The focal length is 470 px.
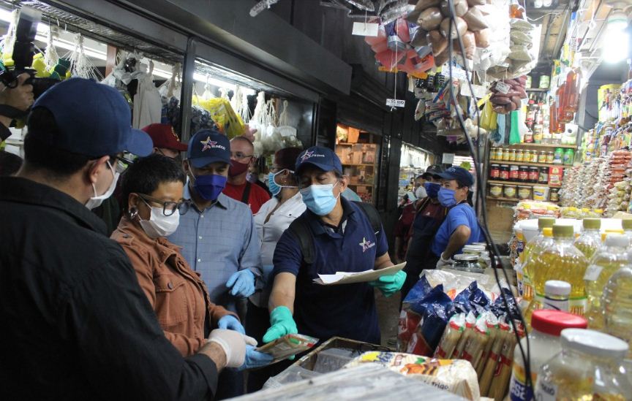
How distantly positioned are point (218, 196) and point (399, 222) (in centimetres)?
379

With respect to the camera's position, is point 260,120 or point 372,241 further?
point 260,120

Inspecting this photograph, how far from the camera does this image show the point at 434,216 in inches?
180

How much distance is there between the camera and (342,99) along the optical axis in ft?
22.1

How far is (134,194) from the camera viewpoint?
1.75m

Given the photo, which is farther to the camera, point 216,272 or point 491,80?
point 491,80

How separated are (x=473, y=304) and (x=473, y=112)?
3000 mm

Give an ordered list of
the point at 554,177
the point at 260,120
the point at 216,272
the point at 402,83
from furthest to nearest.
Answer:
the point at 402,83, the point at 554,177, the point at 260,120, the point at 216,272

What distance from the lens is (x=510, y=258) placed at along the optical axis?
4.25 meters

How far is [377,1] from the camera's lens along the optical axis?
266cm

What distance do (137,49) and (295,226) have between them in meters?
1.97

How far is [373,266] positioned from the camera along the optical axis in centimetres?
238

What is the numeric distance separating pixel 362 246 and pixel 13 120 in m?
1.93

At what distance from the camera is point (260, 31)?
3.84 m

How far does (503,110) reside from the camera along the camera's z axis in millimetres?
3844

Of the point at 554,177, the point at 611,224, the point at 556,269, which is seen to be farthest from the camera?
the point at 554,177

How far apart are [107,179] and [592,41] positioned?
4036 millimetres

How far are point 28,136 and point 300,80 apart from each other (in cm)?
431

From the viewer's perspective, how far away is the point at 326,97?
6.15 meters

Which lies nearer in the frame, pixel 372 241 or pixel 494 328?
pixel 494 328

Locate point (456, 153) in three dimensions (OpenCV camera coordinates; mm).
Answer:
(5547, -1873, 18328)

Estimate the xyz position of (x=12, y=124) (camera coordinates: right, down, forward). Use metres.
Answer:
(-1.64, -0.41, 2.52)

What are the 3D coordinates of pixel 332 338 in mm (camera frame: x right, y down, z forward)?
(56, 466, 1569)
